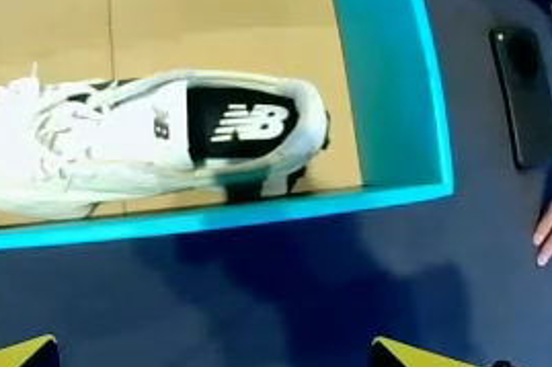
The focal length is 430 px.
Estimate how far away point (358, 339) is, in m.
0.374
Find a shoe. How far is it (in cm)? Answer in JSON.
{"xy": [56, 150], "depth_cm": 27.4}
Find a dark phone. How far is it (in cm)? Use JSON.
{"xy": [526, 89], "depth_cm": 38.0}
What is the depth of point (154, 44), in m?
0.367
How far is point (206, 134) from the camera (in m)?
0.251
